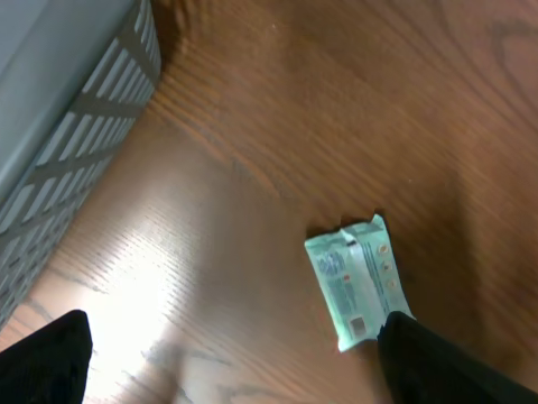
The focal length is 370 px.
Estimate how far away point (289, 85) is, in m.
0.361
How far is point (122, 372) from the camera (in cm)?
40.4
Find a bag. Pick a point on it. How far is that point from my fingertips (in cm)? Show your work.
Where the fingertips would meet: at (228, 331), depth ≈ 9.5 cm
Bag: at (354, 279), depth ≈ 37.0 cm
Forward = object depth - fingertip depth = 37.0 - 9.5 = 27.5 cm
Right of the fingertips ≈ 12.5 cm
Down from the fingertips ≈ 4.5 cm
Distance = sqrt(forward^2 + right^2 + down^2) = sqrt(27.5^2 + 12.5^2 + 4.5^2) = 30.5 cm
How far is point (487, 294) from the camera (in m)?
0.397
